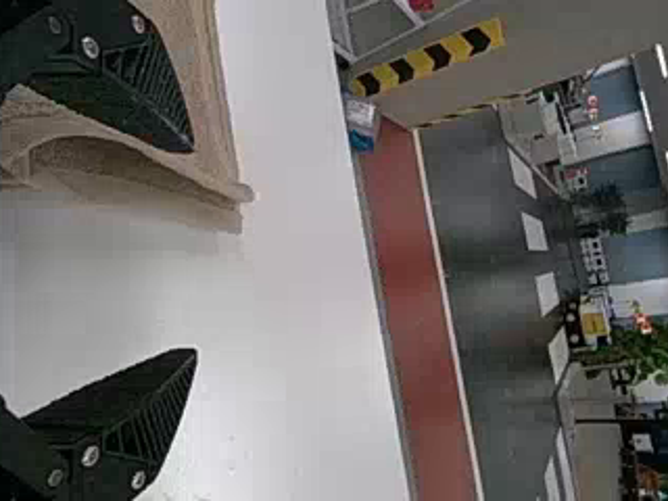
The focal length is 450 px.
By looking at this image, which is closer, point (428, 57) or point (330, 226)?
point (330, 226)

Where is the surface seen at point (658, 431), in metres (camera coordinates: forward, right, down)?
(11.417, 8.677, 4.842)

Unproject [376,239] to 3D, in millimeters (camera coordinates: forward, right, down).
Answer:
(2343, 225, -59)

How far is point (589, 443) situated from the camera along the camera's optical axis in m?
7.19

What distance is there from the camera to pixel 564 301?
8.58 metres

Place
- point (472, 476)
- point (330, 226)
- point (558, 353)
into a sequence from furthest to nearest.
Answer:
point (558, 353) > point (472, 476) > point (330, 226)

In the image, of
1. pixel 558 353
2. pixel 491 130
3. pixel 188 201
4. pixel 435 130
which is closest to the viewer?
pixel 188 201

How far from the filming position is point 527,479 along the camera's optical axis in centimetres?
393.4

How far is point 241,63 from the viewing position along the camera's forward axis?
39.9 cm

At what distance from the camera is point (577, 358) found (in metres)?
7.72

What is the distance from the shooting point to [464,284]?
135.90 inches

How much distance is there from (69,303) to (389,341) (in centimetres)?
209.0

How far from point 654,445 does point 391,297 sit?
13278 mm

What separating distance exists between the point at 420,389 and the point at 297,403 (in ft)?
7.29

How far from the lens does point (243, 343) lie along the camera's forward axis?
33.8 centimetres

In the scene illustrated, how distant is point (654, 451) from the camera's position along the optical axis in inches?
450.82

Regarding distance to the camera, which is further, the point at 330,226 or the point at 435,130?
the point at 435,130

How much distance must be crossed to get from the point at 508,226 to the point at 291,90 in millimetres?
5438

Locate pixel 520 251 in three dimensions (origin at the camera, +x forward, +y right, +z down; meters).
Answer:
(5.755, 2.445, 0.015)

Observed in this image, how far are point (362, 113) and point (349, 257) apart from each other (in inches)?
71.85

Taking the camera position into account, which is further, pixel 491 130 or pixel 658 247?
pixel 658 247

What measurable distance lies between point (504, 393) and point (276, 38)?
156.35 inches

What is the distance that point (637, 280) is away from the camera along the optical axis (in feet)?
43.48
